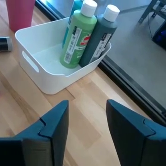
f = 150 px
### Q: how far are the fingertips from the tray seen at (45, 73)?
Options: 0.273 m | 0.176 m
0.176 m

